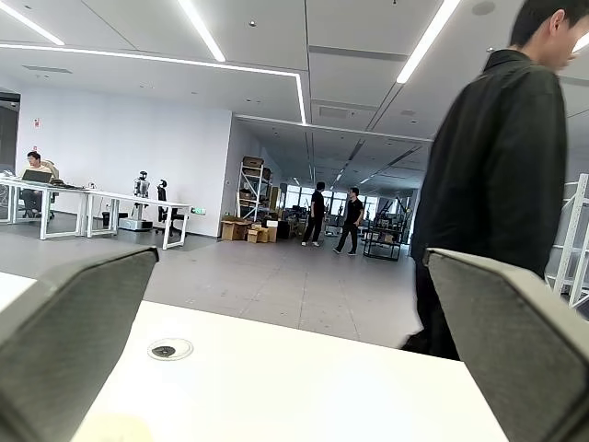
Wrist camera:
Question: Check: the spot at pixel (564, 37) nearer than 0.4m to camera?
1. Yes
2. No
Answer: 2. No

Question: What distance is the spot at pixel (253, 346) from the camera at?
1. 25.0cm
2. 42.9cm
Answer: 2. 42.9cm

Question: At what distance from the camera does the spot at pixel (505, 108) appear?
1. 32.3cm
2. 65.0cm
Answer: 2. 65.0cm

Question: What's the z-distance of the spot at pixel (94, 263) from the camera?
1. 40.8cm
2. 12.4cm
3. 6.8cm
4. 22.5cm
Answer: 3. 6.8cm

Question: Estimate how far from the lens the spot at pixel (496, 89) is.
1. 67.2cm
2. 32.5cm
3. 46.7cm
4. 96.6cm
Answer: 1. 67.2cm

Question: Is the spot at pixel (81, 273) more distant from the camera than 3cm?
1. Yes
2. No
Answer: 1. Yes

